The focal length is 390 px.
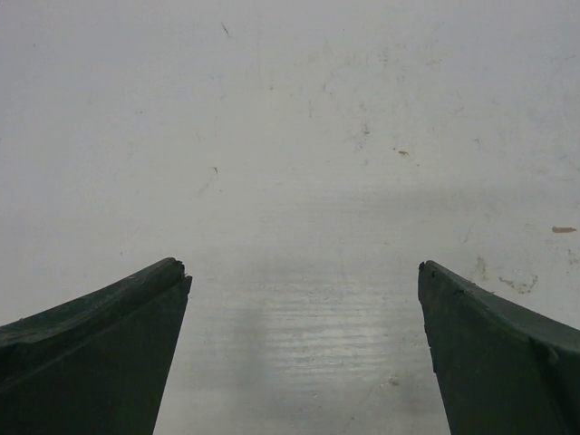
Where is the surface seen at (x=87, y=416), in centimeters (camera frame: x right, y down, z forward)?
(-4.4, 4.4, 8.8)

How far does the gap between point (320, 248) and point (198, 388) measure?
0.316 ft

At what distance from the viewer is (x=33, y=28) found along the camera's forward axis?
32.3 centimetres

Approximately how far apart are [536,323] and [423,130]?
0.586 ft

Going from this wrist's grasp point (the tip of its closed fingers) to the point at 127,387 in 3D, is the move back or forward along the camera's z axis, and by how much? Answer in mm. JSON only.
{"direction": "back", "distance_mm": 44}

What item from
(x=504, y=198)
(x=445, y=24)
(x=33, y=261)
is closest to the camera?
(x=504, y=198)

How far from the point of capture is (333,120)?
253mm

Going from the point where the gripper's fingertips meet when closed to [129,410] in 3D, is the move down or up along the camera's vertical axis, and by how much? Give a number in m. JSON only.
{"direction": "down", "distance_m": 0.033}

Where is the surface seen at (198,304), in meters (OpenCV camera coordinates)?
(-0.050, 0.048, 0.218)

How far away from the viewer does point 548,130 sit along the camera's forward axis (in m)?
0.229

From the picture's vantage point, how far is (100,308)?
0.314ft

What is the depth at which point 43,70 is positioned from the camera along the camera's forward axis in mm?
304

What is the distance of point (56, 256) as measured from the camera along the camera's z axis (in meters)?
0.242

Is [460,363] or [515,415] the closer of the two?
[515,415]

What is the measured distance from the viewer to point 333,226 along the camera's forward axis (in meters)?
0.225

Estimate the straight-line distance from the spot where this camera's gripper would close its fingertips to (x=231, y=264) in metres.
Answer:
0.084

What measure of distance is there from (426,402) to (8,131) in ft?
1.045

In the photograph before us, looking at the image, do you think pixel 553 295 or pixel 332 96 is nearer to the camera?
pixel 553 295

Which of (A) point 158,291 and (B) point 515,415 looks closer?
(B) point 515,415

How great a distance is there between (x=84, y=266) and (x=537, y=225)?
0.260m

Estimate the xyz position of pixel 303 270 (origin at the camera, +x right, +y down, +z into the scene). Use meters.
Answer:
(0.008, 0.029, 0.217)

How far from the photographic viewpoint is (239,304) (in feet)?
0.703

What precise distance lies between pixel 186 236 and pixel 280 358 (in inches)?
3.54

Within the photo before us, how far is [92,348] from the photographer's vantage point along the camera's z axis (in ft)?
0.294

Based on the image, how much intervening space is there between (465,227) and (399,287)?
0.051m

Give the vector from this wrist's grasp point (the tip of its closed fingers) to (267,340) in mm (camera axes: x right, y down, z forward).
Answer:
(-15, 45, 56)

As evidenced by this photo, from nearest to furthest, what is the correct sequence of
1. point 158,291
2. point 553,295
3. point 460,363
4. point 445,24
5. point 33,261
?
point 460,363 < point 158,291 < point 553,295 < point 33,261 < point 445,24
